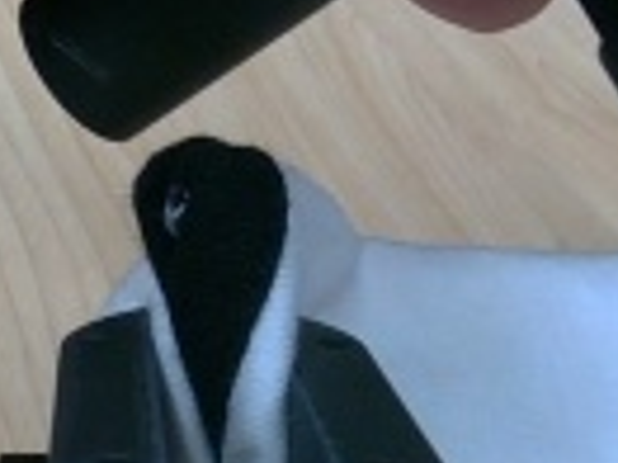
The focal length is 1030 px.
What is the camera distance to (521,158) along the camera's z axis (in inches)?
12.84

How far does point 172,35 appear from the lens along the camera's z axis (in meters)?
0.121

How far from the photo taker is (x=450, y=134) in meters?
0.329

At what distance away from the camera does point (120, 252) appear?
26.6 cm

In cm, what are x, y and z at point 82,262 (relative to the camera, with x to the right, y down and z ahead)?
(-5.9, 0.8, 26.0)

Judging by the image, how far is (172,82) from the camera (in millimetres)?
125

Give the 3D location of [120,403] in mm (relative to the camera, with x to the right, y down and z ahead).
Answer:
(-16, 14, 83)

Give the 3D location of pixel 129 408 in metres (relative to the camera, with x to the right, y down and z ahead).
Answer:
(-0.015, 0.014, 0.082)

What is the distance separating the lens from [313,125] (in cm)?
32.0

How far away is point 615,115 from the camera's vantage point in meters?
0.351

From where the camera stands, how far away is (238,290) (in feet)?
0.322

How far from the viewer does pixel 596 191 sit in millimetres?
321
